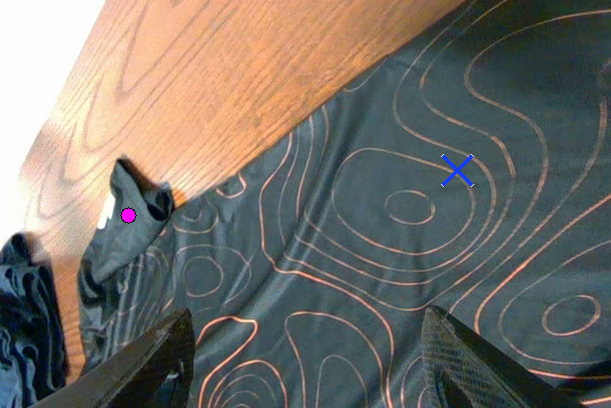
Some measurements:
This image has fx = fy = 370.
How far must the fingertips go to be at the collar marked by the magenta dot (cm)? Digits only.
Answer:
35.6
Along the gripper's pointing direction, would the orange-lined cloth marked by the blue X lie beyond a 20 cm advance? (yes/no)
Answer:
No
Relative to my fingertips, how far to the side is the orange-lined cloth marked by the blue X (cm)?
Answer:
8.2 to the right
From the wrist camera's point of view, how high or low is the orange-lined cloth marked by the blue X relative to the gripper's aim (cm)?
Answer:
0.4 up
